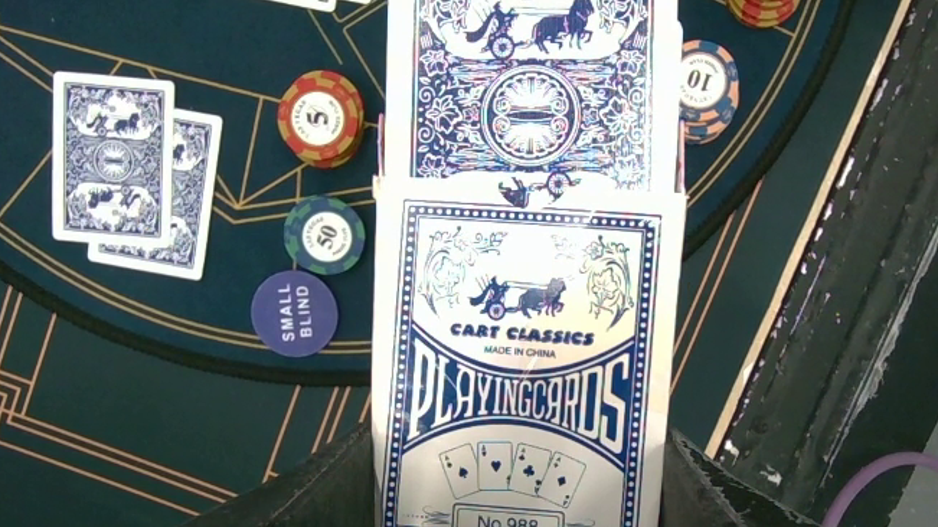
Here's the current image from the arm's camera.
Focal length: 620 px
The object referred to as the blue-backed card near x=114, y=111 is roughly 0.087 m long.
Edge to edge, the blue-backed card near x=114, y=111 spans 0.061 m.
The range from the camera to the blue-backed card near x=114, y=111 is 0.324 m.
